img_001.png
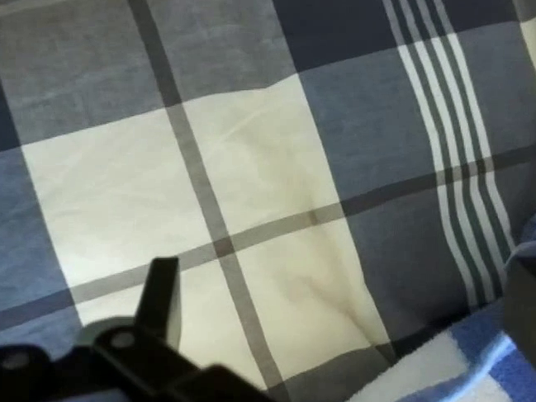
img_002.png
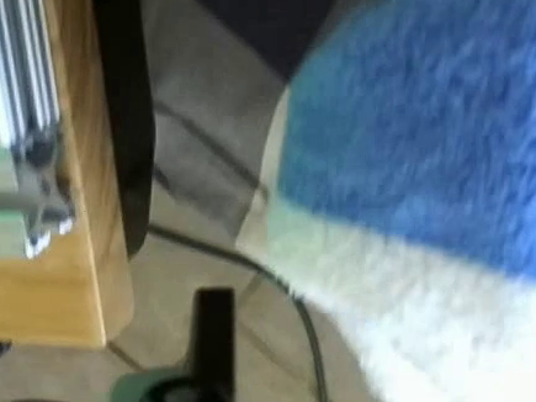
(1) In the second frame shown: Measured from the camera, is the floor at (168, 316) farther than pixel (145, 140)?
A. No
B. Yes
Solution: B.
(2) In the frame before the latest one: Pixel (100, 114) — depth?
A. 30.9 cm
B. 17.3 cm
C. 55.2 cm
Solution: A.
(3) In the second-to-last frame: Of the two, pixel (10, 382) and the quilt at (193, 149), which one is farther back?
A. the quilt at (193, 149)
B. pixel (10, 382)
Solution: A.
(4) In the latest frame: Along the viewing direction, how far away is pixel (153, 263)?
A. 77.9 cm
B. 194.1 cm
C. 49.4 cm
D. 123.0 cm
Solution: D.
